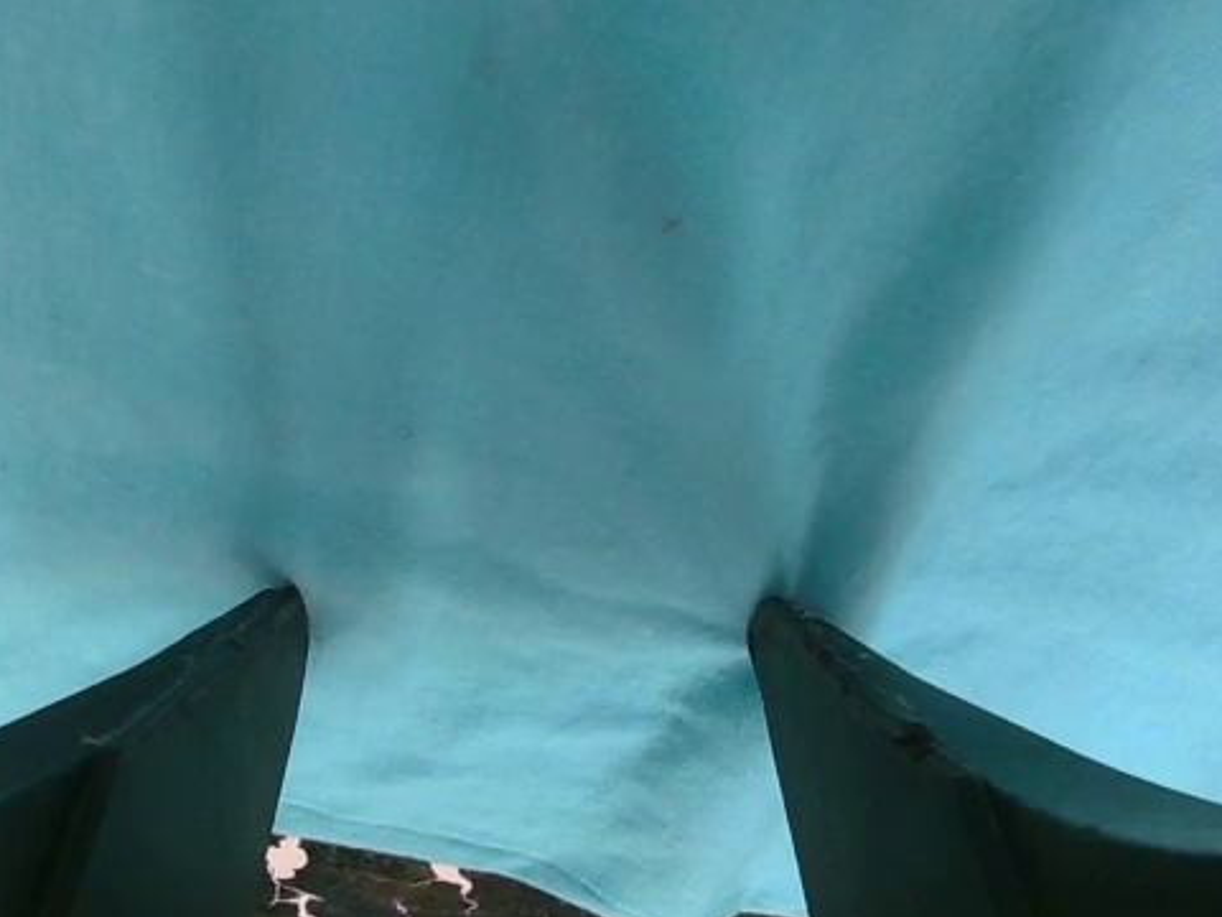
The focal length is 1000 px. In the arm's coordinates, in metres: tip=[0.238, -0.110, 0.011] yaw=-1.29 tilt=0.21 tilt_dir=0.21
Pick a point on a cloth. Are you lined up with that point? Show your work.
Cloth: at (553, 266)
Where the gripper would land: (530, 612)
Offset right in the picture ≈ 0.002 m
Offset up in the picture ≈ 0.057 m
Picture right, in the arm's axes = (cos(yaw), sin(yaw)) = (cos(-1.29), sin(-1.29)) = (0.277, -0.961)
Picture up, in the arm's axes = (-sin(yaw), cos(yaw)) = (0.961, 0.277)
Move = offset right × picture right + offset up × picture up = 0.002 × (0.277, -0.961) + 0.057 × (0.961, 0.277) = (0.055, 0.014) m
New position = tip + move = (0.238, -0.110) + (0.055, 0.014) = (0.293, -0.096) m
Distance to move = √(0.055² + 0.014²) = 0.057 m
Lined up (within 0.02 m)? 0.057 ≥ 0.02, so no
